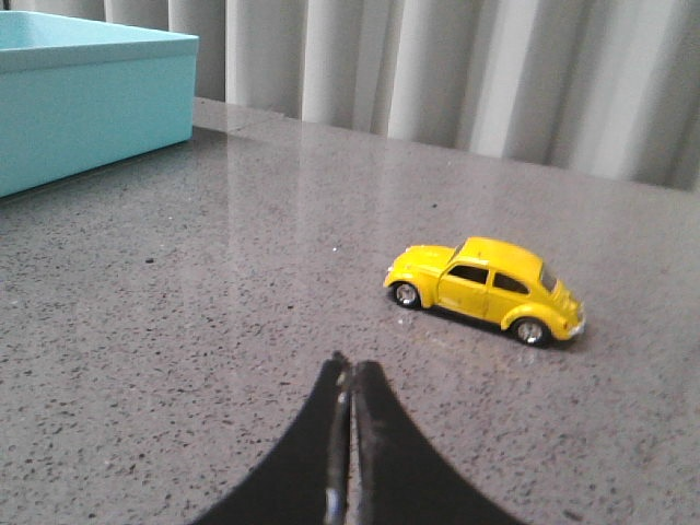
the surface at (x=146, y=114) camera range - 49cm
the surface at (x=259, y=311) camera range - 29cm
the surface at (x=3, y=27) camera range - 59cm
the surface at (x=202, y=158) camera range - 52cm
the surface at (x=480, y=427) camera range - 23cm
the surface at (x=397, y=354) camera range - 27cm
